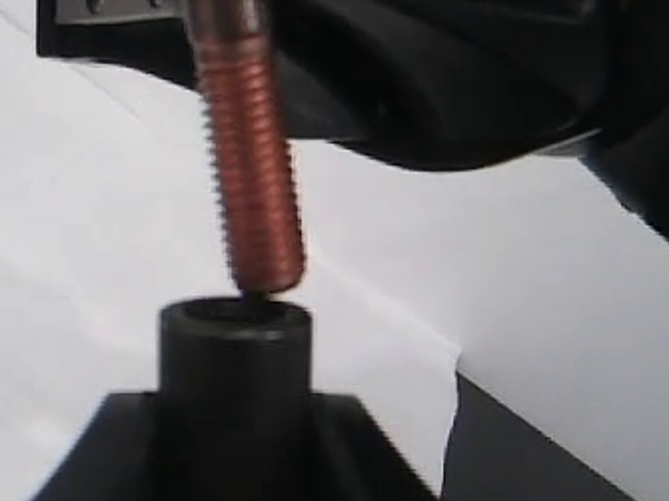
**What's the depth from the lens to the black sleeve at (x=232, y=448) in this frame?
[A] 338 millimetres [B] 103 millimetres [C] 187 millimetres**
B

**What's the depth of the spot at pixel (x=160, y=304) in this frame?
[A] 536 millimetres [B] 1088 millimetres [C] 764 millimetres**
A

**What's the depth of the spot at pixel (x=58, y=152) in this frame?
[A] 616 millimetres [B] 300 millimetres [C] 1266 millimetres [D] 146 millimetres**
A

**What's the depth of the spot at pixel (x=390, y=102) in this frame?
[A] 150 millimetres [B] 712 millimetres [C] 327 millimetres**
A

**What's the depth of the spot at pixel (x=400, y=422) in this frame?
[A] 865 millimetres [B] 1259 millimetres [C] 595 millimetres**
C

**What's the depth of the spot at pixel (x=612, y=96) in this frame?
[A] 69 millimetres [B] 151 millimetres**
B

